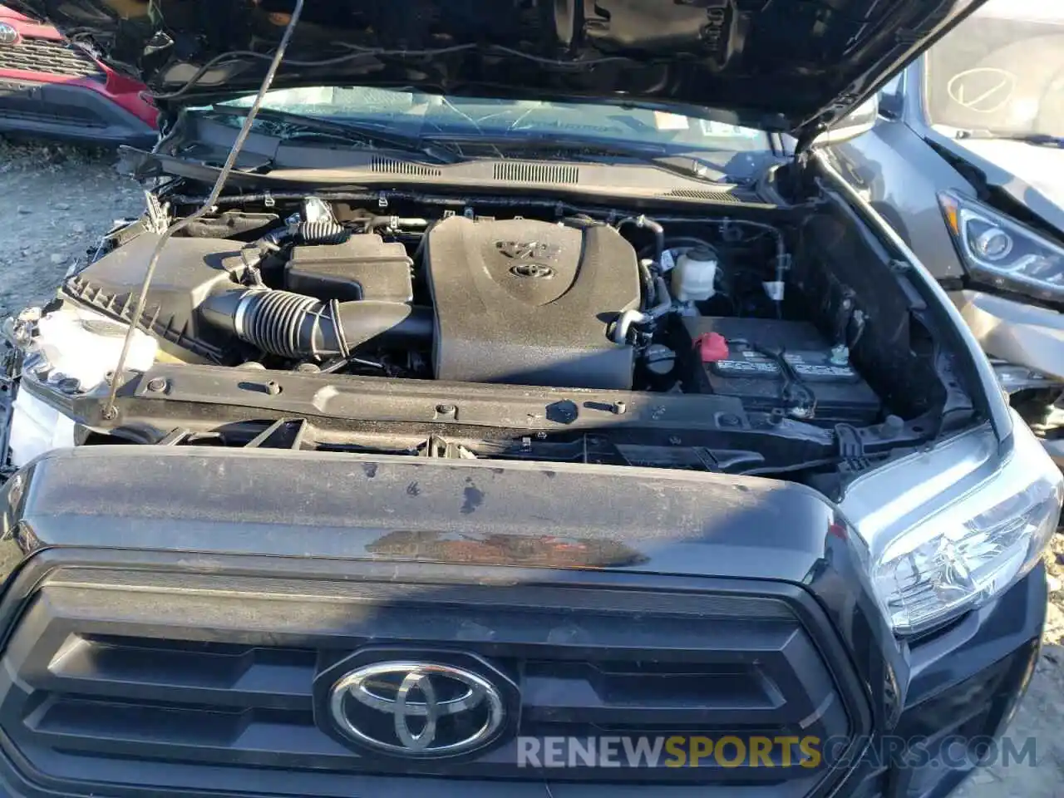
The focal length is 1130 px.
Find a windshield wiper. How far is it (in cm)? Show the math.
Location: (589, 152)
Edge pixels: (426, 135), (726, 174)
Span in pixels = sqrt((726 - 426)^2 + (174 - 135)^2) = 303 px
Actual span: about 63.9 cm
Depth = focal length * actual span / span in pixels = 1130 * 63.9 / 303 = 238.3 cm
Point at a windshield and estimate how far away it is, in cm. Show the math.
Location: (527, 120)
Edge pixels: (220, 103), (770, 146)
Span in pixels = sqrt((770 - 220)^2 + (146 - 103)^2) = 552 px
Actual span: about 118.9 cm
Depth = focal length * actual span / span in pixels = 1130 * 118.9 / 552 = 243.4 cm
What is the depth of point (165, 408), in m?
1.729
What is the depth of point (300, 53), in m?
2.258
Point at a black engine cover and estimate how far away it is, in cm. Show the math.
Location: (530, 301)
Edge pixels: (430, 284), (637, 306)
Span in pixels = sqrt((637 - 430)^2 + (306 - 284)^2) = 208 px
Actual span: about 36.5 cm
Depth = focal length * actual span / span in pixels = 1130 * 36.5 / 208 = 198.3 cm
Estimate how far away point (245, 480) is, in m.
1.427
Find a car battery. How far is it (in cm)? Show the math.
Location: (766, 371)
Edge pixels: (690, 339), (881, 403)
Span in pixels = sqrt((881 - 690)^2 + (403 - 339)^2) = 201 px
Actual span: about 35.2 cm
Depth = focal length * actual span / span in pixels = 1130 * 35.2 / 201 = 197.9 cm
